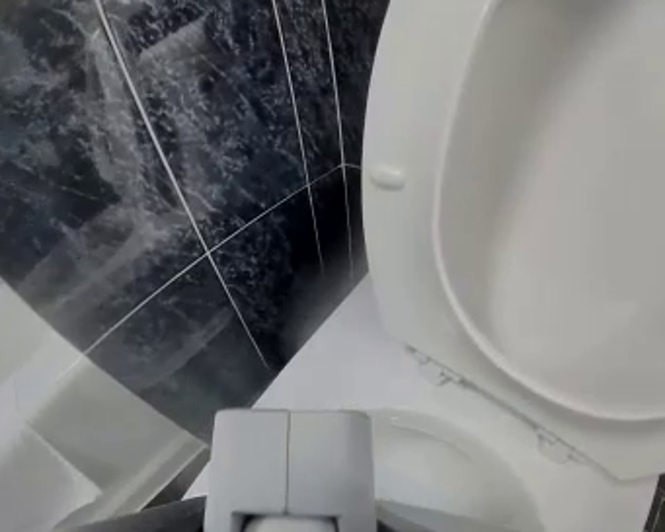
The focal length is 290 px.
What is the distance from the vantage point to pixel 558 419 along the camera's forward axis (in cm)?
17.9

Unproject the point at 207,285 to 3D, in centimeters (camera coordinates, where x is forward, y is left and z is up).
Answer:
(44.4, 19.7, -2.5)

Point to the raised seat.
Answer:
[648,152]

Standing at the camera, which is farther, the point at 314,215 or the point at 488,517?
the point at 314,215

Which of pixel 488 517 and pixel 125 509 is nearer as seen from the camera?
pixel 488 517

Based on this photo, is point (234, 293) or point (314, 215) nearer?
point (234, 293)

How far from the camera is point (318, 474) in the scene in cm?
6.6

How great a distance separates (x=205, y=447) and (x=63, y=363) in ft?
1.269

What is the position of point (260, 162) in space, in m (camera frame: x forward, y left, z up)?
(0.452, 0.107, 0.162)

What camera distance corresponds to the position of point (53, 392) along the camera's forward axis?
29.1cm

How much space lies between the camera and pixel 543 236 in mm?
202

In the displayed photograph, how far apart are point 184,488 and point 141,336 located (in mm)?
426

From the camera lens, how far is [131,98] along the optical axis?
27.7 centimetres

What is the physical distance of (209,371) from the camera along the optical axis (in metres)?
0.501

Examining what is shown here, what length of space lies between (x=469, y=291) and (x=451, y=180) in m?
0.080

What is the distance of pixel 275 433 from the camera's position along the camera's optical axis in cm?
7.3

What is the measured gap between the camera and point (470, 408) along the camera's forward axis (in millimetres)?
253

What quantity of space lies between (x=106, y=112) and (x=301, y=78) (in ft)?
0.969
